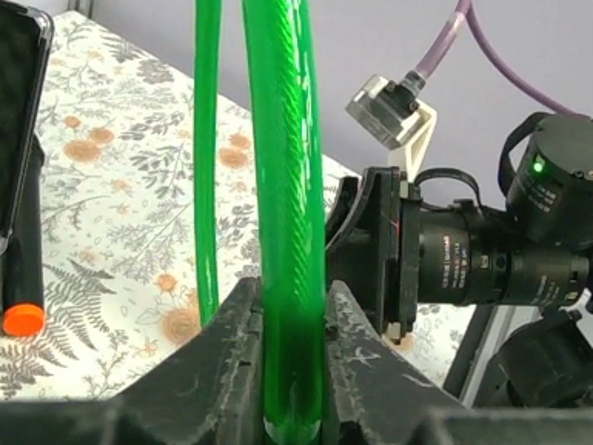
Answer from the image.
At what distance from the camera does pixel <153, 268> appear, in centimeters? 65.8 centimeters
What's the camera depth reading for pixel <407, 147>, in centimeters? 38.8 centimeters
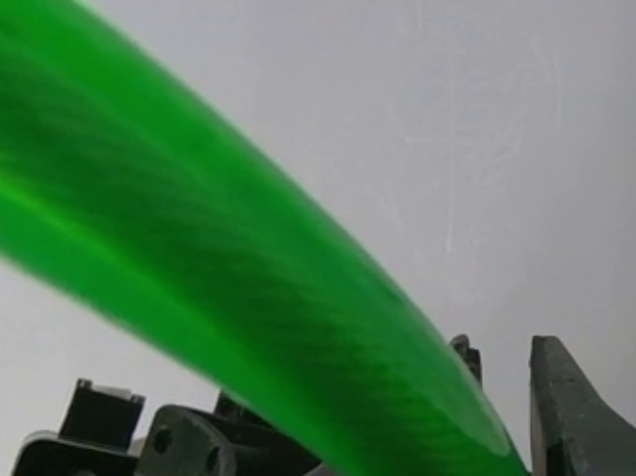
At what distance from the camera does pixel <552, 47> appear, in centimeters? 76.0 centimeters
What's the camera depth reading for pixel <615, 229>, in centimeters? 75.5 centimeters
